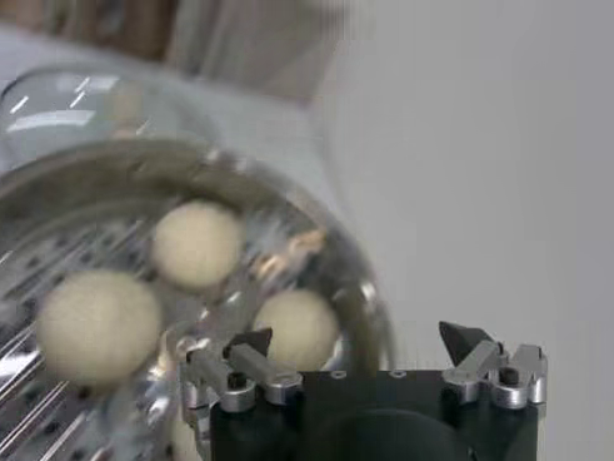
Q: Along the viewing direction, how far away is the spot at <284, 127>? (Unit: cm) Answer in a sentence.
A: In camera coordinates, the spot at <284, 127> has a depth of 83.7 centimeters.
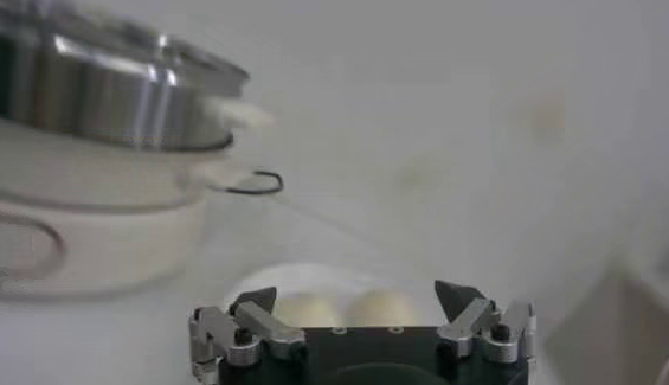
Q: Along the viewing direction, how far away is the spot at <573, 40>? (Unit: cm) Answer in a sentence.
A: In camera coordinates, the spot at <573, 40> has a depth of 60.3 centimeters.
